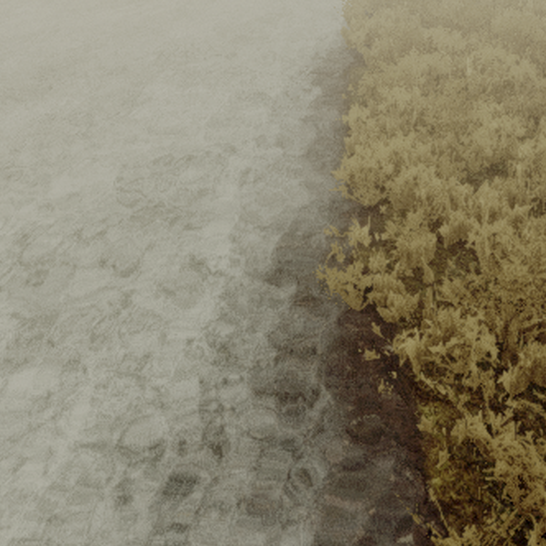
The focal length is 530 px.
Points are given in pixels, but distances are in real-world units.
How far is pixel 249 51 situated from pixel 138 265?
17.3 feet

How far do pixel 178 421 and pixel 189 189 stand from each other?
2.82 meters

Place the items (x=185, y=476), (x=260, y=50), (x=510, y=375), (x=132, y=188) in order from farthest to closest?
(x=260, y=50)
(x=132, y=188)
(x=185, y=476)
(x=510, y=375)

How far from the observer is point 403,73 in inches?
243

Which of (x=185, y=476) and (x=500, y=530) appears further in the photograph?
(x=185, y=476)

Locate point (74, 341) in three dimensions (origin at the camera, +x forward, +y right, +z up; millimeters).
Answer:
(4524, -1628, -529)

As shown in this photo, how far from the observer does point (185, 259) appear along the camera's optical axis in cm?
507

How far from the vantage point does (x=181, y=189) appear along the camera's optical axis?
232 inches

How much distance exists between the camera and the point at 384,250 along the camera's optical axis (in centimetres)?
461

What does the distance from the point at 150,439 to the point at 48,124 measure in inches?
217

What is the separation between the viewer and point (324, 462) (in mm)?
3444

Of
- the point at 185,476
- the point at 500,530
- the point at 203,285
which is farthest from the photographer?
the point at 203,285

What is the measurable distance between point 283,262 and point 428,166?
1.76m

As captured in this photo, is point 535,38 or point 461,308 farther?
point 535,38

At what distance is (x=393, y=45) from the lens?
23.6 feet

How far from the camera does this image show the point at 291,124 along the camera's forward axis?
21.7 feet

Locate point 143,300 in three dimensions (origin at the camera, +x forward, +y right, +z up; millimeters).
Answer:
(4757, -1130, -207)

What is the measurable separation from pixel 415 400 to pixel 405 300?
749 millimetres

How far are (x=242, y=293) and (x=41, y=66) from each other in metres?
7.31

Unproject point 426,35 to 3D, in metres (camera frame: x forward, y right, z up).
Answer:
(7.04, 2.20, 3.40)

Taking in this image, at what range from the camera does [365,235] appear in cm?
472

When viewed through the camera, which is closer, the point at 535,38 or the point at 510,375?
the point at 510,375

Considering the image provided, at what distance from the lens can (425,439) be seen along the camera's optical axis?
3386mm
